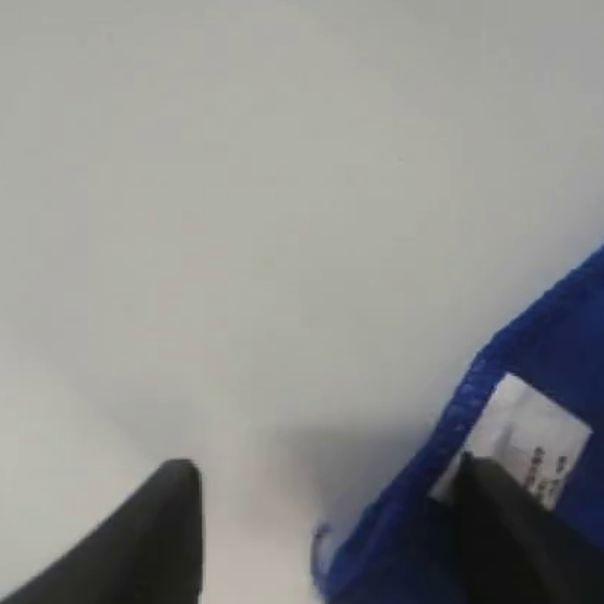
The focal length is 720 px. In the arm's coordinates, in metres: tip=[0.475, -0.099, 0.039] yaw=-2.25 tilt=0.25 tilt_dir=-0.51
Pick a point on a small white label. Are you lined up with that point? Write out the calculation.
Small white label: at (534, 438)
Spot straight below the gripper: (333, 458)
Gap right in the picture ≈ 0.037 m
Gap up in the picture ≈ 0.009 m
Picture right, in the arm's axes = (cos(yaw), sin(yaw)) = (cos(-2.25), sin(-2.25)) = (-0.628, -0.778)
Picture up, in the arm's axes = (-sin(yaw), cos(yaw)) = (0.778, -0.628)
Move = gap right × picture right + gap up × picture up = 0.037 × (-0.628, -0.778) + 0.009 × (0.778, -0.628) = (-0.016, -0.034) m
Goal = tip + move = (0.475, -0.099) + (-0.016, -0.034) = (0.459, -0.133) m
Distance to move = √((-0.016)² + (-0.034)²) = 0.038 m
Lined up (within 0.02 m)? 0.038 ≥ 0.02, so no
